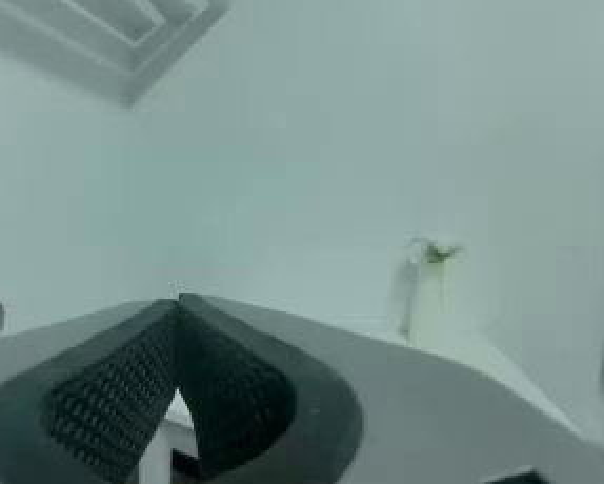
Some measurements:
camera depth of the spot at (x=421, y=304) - 96.2 centimeters
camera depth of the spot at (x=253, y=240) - 113.7 centimeters
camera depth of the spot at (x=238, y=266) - 114.9 centimeters
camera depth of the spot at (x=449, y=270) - 105.3 centimeters
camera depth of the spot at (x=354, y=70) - 105.0 centimeters
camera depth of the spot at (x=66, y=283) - 98.6 centimeters
